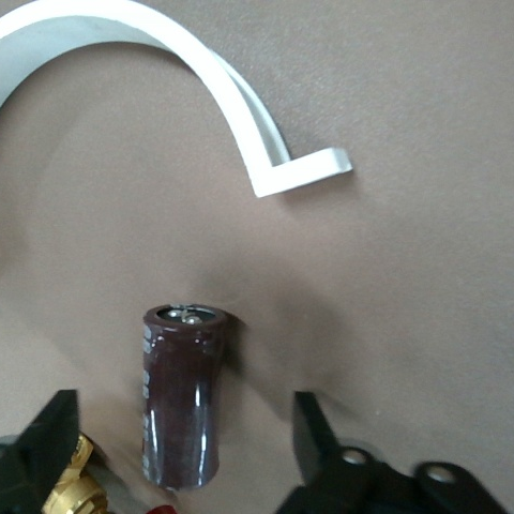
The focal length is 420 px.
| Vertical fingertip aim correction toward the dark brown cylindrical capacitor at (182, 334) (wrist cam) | Up. |
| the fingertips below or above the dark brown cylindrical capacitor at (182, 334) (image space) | Below. |
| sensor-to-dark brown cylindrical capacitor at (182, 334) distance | 13.7 cm. |
